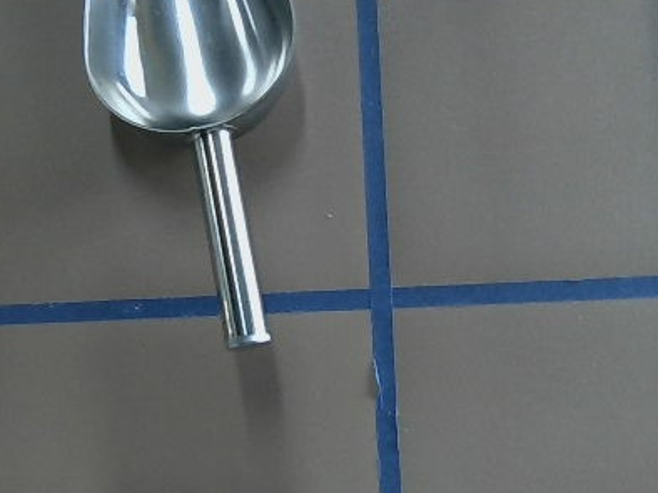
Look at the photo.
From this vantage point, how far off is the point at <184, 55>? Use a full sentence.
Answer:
From where the picture was taken, the point at <184, 55> is about 35.3 cm away.
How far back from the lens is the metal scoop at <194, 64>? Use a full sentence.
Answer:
The photo places the metal scoop at <194, 64> at a depth of 35.2 cm.
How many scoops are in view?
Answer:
There is one scoop in view.
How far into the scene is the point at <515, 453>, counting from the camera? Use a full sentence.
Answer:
The point at <515, 453> appears at a camera distance of 36.1 cm.
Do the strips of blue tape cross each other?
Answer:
Yes, the blue strips cross each other.
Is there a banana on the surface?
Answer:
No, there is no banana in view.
